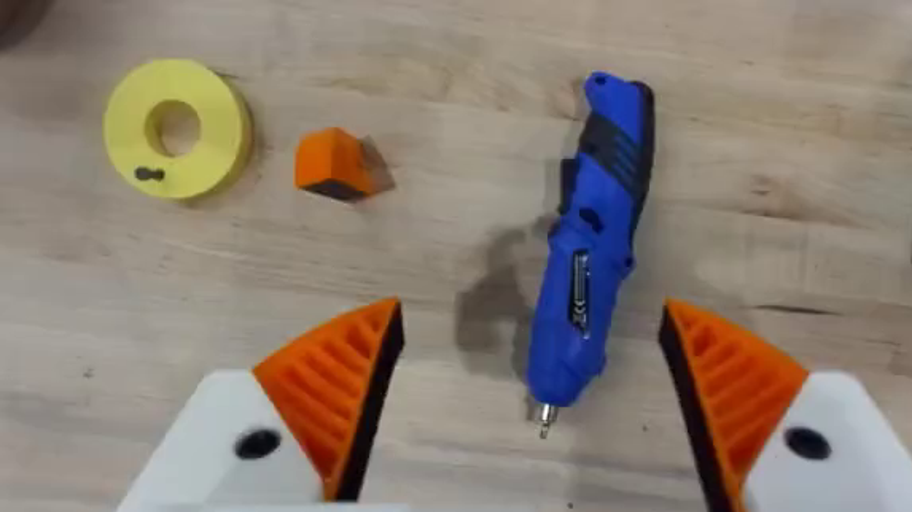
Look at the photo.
<question>Before I do anything, I need to know how wide the yellow disc located at (167, 81) is. Give it in centimetres.</question>
<answer>9.3 centimeters.</answer>
<question>What's the 3D distance the dark screw located at (147, 174) to the yellow disc located at (167, 81)? Give it in centimetres.</question>
<answer>6.1 centimeters.</answer>
